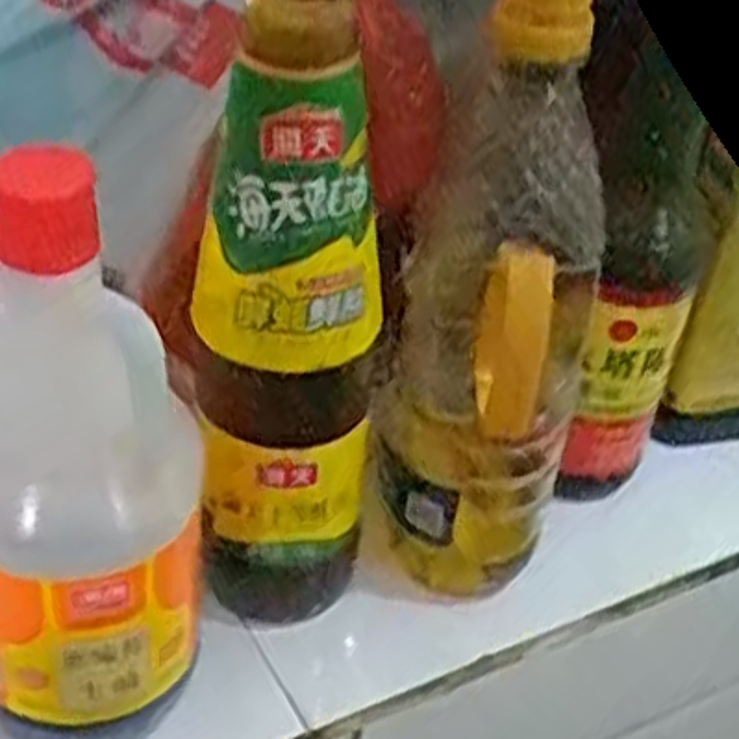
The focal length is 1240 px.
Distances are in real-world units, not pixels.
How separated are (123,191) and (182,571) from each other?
16.2cm

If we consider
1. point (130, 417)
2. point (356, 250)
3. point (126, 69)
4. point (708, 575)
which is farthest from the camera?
point (708, 575)

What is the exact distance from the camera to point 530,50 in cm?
40.9

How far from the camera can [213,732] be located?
1.674 feet

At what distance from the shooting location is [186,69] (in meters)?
0.483

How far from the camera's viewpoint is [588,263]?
431mm

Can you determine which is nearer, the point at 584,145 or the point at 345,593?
the point at 584,145

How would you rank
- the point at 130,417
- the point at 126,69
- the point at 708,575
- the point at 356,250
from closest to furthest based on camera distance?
the point at 130,417 < the point at 356,250 < the point at 126,69 < the point at 708,575

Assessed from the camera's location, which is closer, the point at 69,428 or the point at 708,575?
the point at 69,428

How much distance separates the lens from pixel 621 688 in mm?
572

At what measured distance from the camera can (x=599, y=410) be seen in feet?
1.738

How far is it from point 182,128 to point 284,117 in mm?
127

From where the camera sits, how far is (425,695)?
49.3 centimetres

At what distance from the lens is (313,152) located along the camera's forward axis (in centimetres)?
38.0

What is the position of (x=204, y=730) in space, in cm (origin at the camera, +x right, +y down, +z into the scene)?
(-6.9, 15.2, 50.9)

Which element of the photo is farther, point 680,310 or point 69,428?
point 680,310

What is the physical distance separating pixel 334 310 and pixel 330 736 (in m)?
0.174

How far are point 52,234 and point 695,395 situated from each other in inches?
13.55

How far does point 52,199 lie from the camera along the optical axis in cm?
33.3

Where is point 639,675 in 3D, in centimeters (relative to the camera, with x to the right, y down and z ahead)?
(12.6, 14.3, 57.6)

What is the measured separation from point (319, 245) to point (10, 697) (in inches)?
7.41

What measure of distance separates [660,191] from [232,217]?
183 mm

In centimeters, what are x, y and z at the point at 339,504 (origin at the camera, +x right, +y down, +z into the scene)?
(-1.1, 5.2, 47.2)
